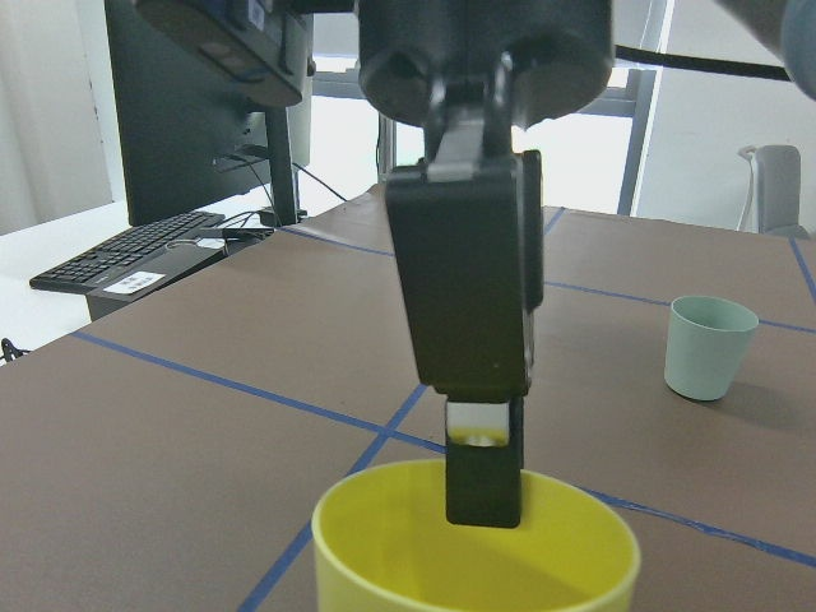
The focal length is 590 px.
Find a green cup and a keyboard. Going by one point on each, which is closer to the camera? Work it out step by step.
Green cup: at (712, 330), depth ≈ 54.2 cm
Keyboard: at (137, 245), depth ≈ 113.0 cm
Depths: 54.2 < 113.0
Answer: green cup
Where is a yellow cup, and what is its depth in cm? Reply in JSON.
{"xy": [389, 555], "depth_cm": 16.6}
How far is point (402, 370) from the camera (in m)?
0.61
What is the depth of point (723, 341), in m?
0.54
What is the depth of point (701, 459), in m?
0.50
